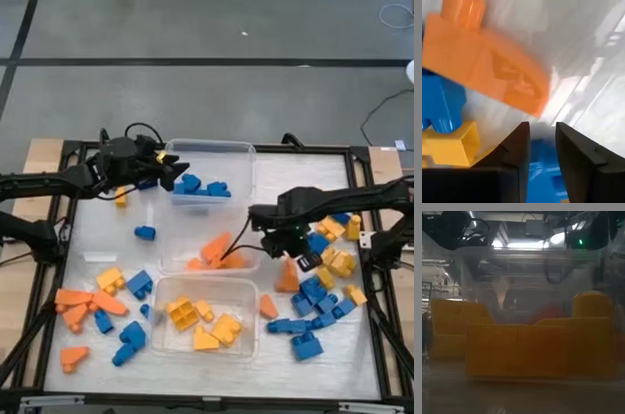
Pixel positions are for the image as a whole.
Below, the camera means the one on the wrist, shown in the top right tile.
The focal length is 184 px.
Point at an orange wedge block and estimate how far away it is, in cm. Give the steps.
Location: (485, 62)
Opposite edges: (426, 21), (549, 78)
Size in pixels = √((549 − 426)² + (78 − 21)²) = 136 px
True size ≈ 9.7 cm
Depth = focal length × true size / size in pixels = 184 × 9.7 / 136 = 13.1 cm
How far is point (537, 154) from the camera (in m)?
0.168
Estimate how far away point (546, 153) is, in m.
0.169
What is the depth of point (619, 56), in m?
0.139
